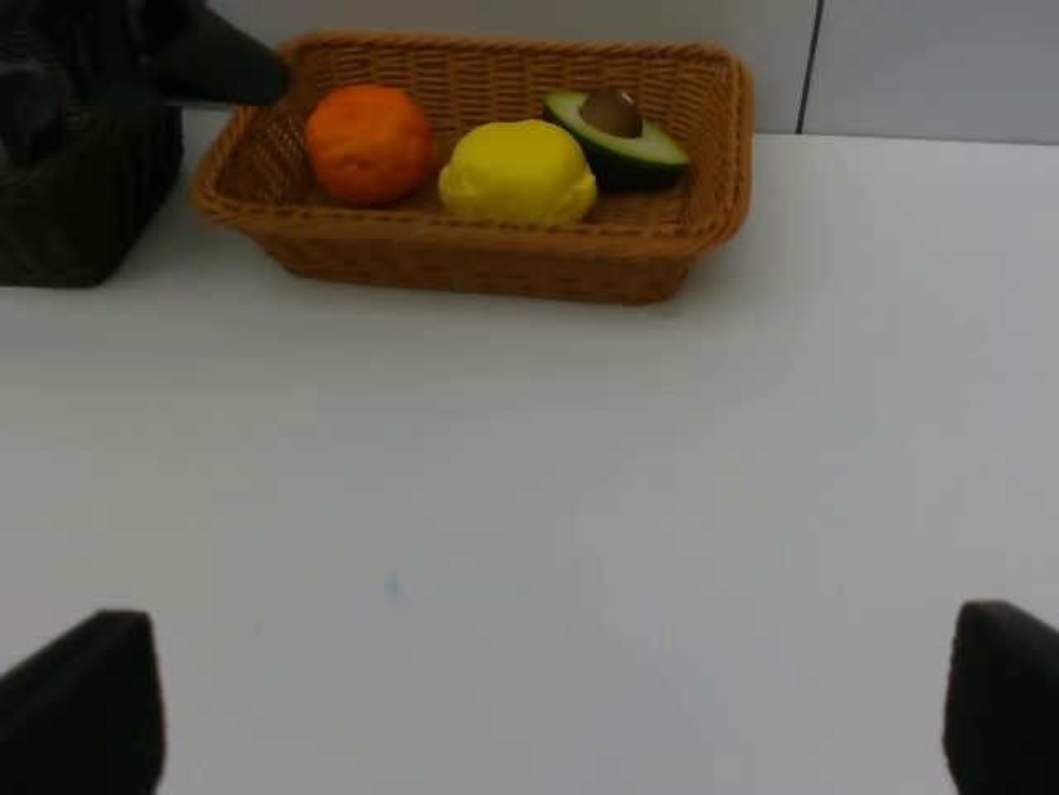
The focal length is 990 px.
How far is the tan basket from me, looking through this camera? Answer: 48.7 cm
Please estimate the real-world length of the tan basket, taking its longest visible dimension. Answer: 29.4 cm
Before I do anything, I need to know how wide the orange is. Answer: 7.0 cm
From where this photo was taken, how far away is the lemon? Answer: 53.1 cm
